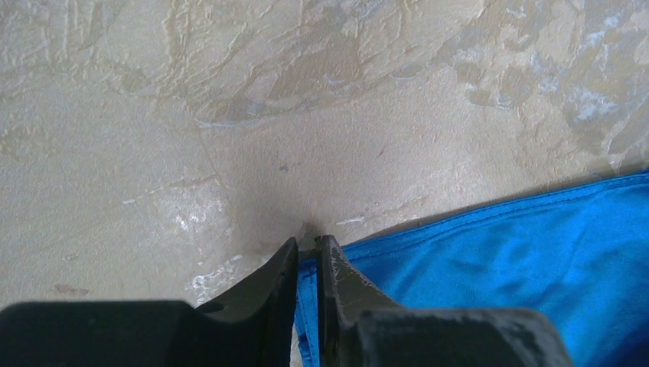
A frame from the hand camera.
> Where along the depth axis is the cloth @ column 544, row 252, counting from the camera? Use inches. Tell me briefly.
Roughly 6.8 inches.
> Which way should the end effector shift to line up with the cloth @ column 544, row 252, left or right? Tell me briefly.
Pretty sure it's right.
